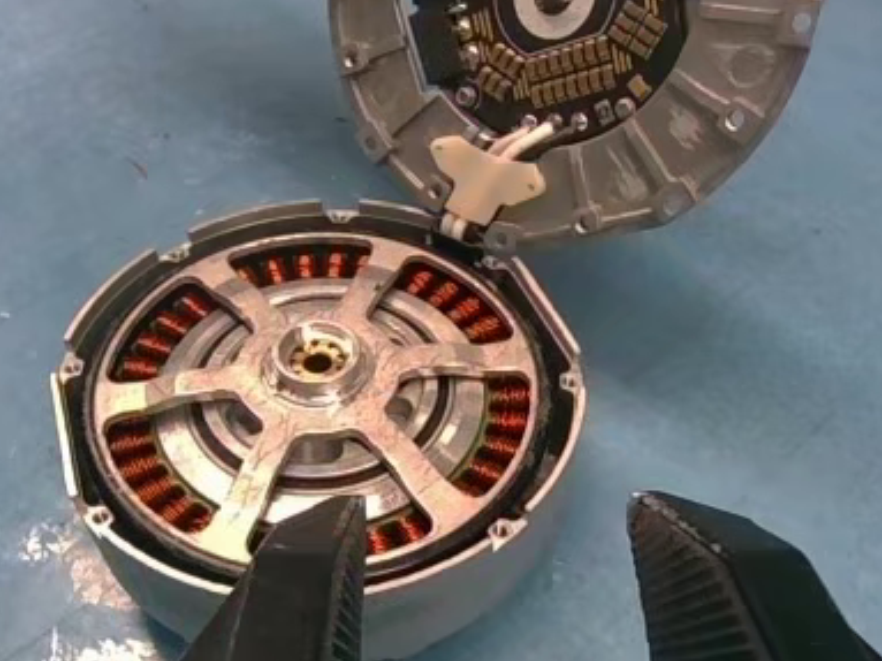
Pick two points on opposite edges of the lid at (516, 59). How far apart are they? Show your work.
True size ≈ 9.0 cm
Edges: (337, 59), (804, 59)
Size in the image = 804 - 337 = 467 px
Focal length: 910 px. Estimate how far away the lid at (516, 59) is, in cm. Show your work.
Distance = focal length * true size / size in the image = 910 * 9.0 / 467 = 17.5 cm
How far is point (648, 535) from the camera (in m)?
0.096
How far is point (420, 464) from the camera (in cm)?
15.7
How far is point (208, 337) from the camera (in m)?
0.176
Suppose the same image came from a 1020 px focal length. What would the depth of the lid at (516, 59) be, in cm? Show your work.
Distance = focal length * true size / size in the image = 1020 * 9.0 / 467 = 19.7 cm
